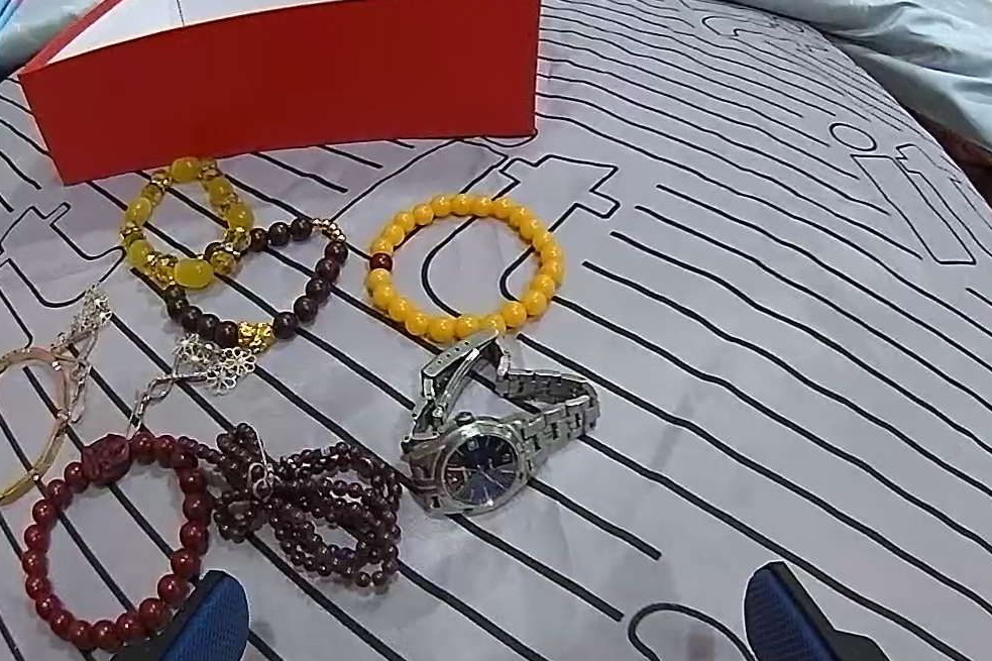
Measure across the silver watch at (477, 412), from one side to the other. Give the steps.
Real size ≈ 4.1 cm
Edges: (432, 360), (532, 476)
Apparent size = √((532 − 432)² + (476 − 360)²) = 153 px
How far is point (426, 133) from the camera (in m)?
0.238
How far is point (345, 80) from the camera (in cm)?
21.4
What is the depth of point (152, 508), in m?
0.150
